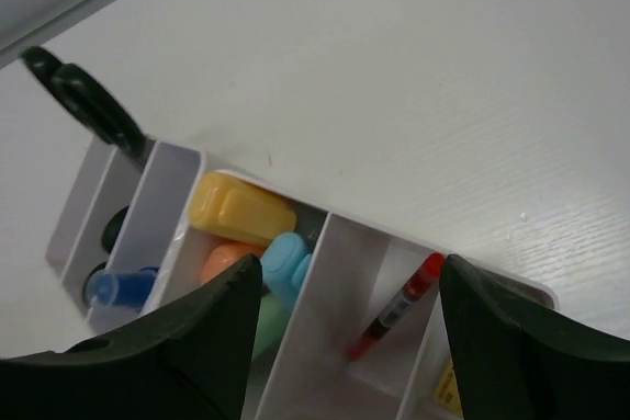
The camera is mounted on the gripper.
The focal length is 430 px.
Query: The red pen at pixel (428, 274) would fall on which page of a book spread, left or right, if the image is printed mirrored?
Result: left
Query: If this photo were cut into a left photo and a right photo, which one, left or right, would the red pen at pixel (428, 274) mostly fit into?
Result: right
